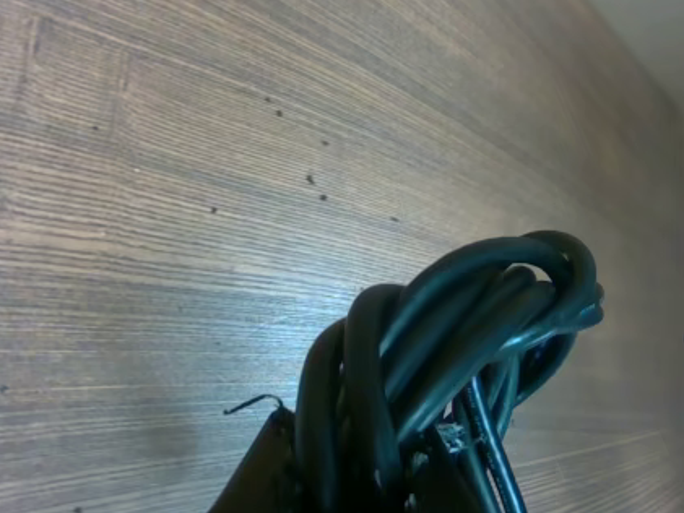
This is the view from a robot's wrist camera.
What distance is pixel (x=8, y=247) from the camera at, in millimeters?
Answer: 202 mm
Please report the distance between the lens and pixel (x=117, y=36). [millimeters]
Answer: 234 mm
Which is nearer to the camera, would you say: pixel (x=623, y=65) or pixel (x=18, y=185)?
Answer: Pixel (x=18, y=185)
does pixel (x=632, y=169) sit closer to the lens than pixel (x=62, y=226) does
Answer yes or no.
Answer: No
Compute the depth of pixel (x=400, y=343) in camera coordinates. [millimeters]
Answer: 94 mm
